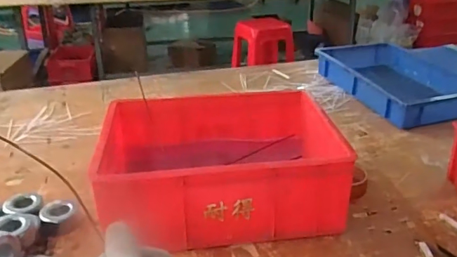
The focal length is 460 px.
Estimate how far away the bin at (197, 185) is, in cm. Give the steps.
Edges: (89, 176), (355, 161)
True span ≈ 48.1 cm
Apparent span = √((355 - 89)² + (176 - 161)²) = 266 px
Distance from the camera = focal length × true span / apparent span = 460 × 48.1 / 266 = 83.2 cm
